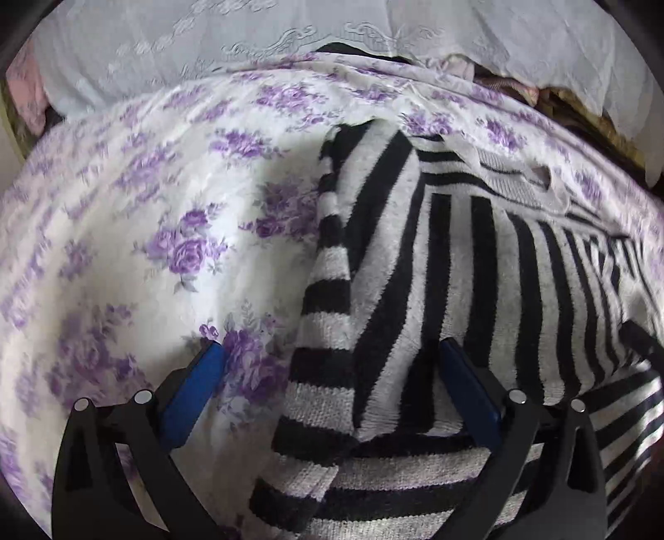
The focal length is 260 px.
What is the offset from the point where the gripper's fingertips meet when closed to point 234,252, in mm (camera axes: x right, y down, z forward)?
(-51, -46, 0)

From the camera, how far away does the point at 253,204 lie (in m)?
0.150

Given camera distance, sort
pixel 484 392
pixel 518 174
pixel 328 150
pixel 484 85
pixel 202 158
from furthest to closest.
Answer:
pixel 484 85
pixel 518 174
pixel 202 158
pixel 328 150
pixel 484 392

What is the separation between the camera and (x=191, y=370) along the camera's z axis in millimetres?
79

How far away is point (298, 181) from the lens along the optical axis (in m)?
0.165

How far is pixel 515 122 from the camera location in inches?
8.29

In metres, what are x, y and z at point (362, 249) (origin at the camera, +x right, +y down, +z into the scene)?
(0.014, -0.010, 0.106)

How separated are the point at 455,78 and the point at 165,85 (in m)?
0.558

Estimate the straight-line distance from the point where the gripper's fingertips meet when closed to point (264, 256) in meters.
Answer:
0.055

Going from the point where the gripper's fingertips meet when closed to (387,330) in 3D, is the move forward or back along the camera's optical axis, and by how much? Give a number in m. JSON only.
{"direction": "back", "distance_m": 0.036}

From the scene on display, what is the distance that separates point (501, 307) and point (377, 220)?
0.075m

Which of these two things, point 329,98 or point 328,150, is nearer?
point 328,150

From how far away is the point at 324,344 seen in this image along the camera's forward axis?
0.281ft

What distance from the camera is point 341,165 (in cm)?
12.2

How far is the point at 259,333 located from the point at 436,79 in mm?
350

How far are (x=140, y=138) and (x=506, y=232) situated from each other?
346 millimetres

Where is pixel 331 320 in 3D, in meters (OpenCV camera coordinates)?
(0.001, 0.017, 0.090)

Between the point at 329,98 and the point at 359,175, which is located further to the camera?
the point at 329,98

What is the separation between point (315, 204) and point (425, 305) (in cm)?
8.7

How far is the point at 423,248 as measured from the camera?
0.129m

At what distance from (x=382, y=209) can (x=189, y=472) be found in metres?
0.148

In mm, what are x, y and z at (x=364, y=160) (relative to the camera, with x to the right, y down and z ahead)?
(18, -59, 123)

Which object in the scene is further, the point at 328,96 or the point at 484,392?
the point at 328,96

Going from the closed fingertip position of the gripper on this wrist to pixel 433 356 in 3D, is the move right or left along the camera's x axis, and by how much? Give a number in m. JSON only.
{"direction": "right", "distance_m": 0.045}

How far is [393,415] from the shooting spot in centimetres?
8.1

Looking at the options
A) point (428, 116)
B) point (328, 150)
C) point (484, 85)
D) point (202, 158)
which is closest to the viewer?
point (328, 150)

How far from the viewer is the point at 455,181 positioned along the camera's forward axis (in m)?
0.159
